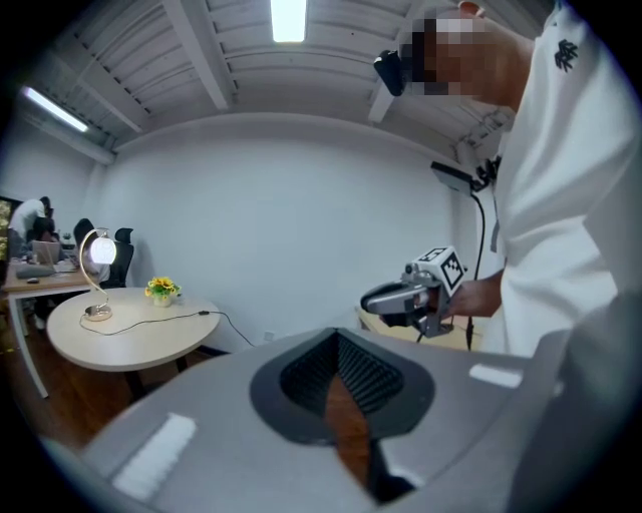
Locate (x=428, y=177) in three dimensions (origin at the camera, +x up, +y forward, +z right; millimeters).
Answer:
(822, 1335, 1150)

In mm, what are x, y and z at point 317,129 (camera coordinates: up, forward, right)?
(1237, 1256, -48)

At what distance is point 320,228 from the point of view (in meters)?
1.27

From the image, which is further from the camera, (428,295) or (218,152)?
(218,152)

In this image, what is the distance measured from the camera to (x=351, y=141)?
1280 millimetres

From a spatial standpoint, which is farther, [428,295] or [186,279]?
[186,279]

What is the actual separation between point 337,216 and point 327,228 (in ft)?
0.45

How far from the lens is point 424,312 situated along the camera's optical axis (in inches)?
8.17

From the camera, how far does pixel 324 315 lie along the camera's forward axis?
127.7cm

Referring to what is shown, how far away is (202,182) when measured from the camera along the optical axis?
3.895 ft

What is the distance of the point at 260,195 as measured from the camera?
4.041 ft

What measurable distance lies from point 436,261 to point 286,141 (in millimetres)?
1589

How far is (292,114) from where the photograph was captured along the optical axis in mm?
1193

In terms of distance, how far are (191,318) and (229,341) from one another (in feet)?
2.78

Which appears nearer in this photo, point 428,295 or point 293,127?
point 428,295

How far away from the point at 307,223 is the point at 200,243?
3.395 feet

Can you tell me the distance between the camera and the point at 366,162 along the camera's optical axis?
4.230ft
